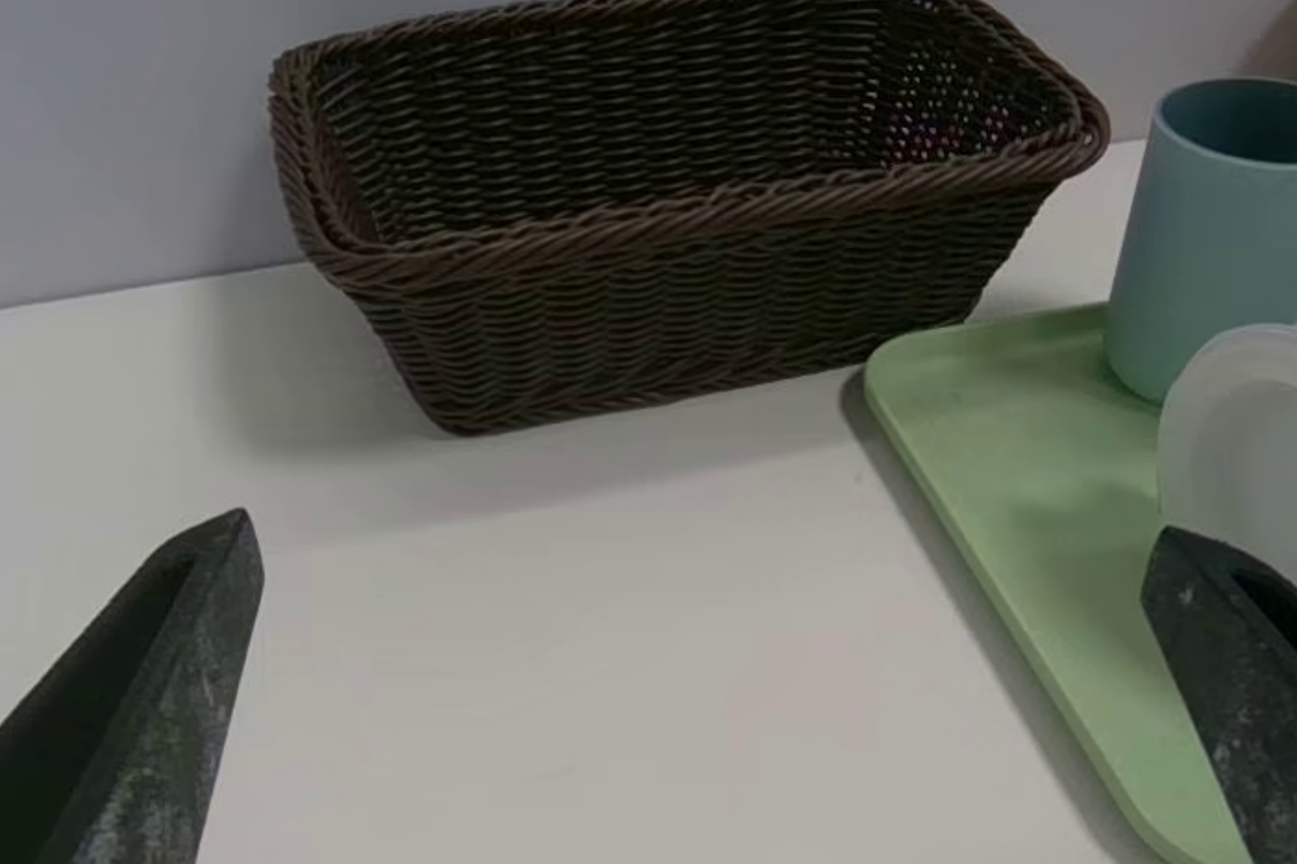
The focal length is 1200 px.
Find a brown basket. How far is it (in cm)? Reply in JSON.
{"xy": [687, 250], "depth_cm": 40.4}
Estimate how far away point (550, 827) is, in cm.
34.2
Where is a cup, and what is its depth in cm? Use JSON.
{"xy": [1238, 256], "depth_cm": 40.3}
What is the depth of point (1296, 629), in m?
0.106
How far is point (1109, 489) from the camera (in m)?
0.427
